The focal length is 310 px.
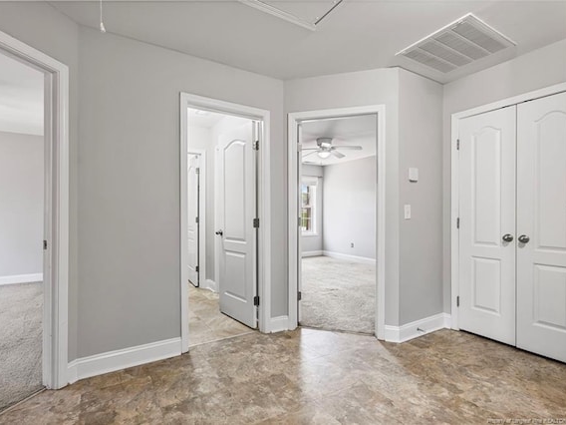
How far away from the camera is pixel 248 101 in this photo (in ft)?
9.74

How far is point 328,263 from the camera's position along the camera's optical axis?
24.9ft

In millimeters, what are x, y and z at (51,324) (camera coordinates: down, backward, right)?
(749, -2052, -1549)

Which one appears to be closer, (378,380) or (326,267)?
(378,380)

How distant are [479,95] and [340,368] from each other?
276 cm

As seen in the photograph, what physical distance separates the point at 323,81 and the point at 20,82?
10.6 ft

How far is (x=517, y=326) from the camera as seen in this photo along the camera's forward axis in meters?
2.77

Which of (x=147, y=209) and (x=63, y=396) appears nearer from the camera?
(x=63, y=396)

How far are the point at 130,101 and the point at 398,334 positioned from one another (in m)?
3.03

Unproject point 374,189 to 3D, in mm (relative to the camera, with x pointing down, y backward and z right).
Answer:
(-554, -7469, 2152)

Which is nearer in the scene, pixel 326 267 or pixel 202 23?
pixel 202 23

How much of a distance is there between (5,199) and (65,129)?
4350 mm

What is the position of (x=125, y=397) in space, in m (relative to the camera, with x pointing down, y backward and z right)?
(1.19, -1.99, -1.02)

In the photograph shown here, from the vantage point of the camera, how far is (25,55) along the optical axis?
1.82 metres

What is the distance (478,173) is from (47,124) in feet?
11.8

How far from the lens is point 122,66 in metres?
2.36

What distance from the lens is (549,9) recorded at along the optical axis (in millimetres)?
2091

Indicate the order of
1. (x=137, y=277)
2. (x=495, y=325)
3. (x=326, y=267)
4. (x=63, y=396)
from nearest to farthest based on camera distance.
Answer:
(x=63, y=396)
(x=137, y=277)
(x=495, y=325)
(x=326, y=267)

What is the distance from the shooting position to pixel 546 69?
8.44ft

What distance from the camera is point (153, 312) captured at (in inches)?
98.5

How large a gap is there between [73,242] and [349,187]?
22.6 feet

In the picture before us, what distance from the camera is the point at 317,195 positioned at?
29.5 feet

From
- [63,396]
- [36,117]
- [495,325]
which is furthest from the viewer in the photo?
[36,117]
